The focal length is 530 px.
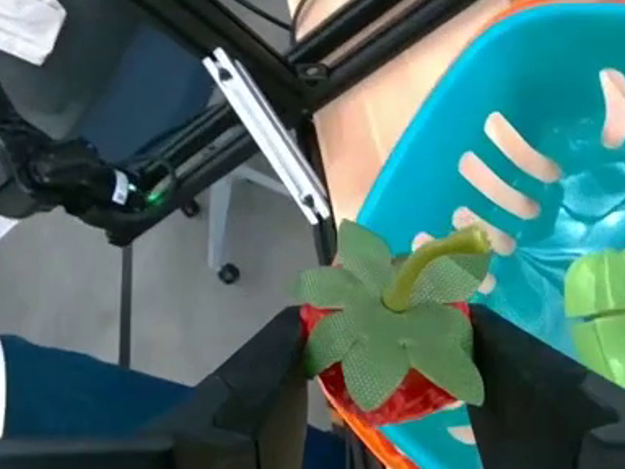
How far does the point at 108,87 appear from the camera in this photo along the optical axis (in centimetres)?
161.9

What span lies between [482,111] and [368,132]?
157mm

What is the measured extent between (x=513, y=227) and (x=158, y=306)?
76.22 inches

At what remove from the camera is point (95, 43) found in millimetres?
1539

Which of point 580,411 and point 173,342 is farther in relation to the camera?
point 173,342

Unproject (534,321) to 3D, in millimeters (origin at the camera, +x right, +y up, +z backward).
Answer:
(127, -50, -293)

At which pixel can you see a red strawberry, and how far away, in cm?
(397, 344), 8.9 cm

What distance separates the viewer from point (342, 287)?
0.096m

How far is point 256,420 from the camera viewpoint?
0.206 feet

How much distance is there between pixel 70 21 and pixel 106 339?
4.305 feet

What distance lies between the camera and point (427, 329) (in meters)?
0.090

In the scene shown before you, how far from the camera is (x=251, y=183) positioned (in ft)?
6.307

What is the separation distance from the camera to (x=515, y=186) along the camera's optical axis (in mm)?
309

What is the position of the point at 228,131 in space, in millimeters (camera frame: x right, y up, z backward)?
(-82, 102, -527)

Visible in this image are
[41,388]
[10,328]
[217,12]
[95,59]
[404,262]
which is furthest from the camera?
[10,328]

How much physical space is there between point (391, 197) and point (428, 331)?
184 mm

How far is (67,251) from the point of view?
277.7 centimetres

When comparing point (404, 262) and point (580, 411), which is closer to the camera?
point (580, 411)
